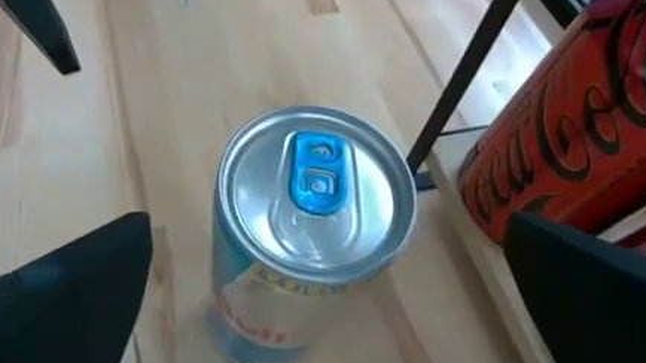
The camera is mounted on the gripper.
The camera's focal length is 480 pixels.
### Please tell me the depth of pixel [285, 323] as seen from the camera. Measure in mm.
143 mm, roughly.

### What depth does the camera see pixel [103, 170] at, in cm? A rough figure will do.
Close to 26 cm.

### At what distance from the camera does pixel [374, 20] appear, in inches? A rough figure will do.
Close to 14 in.

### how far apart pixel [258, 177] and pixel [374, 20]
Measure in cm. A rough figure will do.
Around 28 cm, point to point.

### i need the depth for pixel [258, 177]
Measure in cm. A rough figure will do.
Somewhere near 12 cm.

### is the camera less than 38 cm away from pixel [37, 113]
yes

